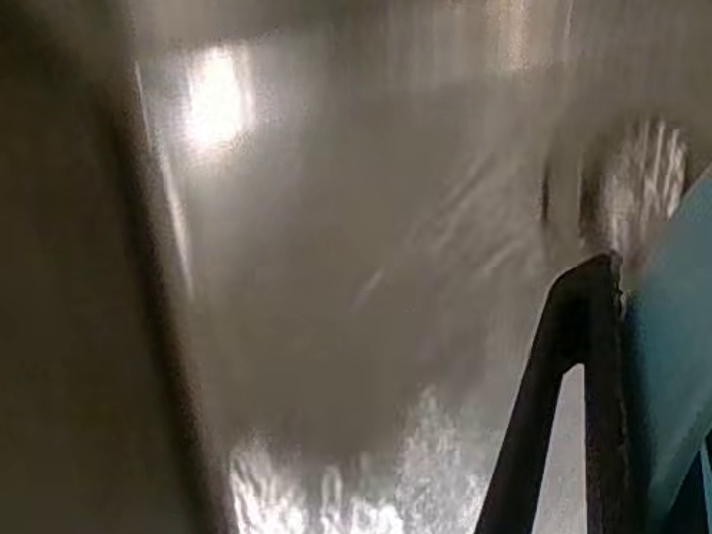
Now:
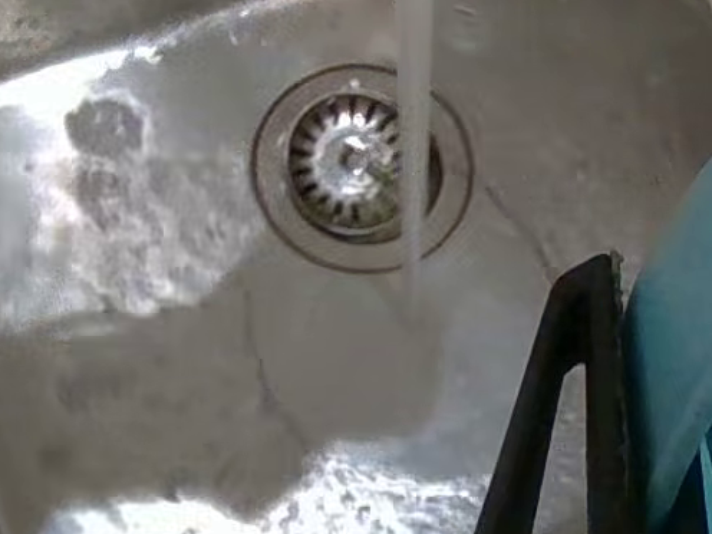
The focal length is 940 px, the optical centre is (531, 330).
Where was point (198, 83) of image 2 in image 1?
[505, 74]
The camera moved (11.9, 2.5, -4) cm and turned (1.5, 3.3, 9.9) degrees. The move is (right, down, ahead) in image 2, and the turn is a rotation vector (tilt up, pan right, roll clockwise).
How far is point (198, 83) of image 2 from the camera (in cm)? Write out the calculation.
Same point in image 1: (505, 74)
Lens distortion: small
Without the rotation = (505, 74) rotated by (-1.5, -3.3, -9.9) degrees = (410, 112)
Shift in x = 410 − 198 = 212 px
Pixels from centre = 410 − 531 = -121 px
Depth = (focal length × move right − pixels from centre × move ahead) ÷ shift = (940 × 11.9 − (-121) × (-4)) ÷ 212 = (11186 − 484) ÷ 212 = 10702 ÷ 212 = 50.5 cm
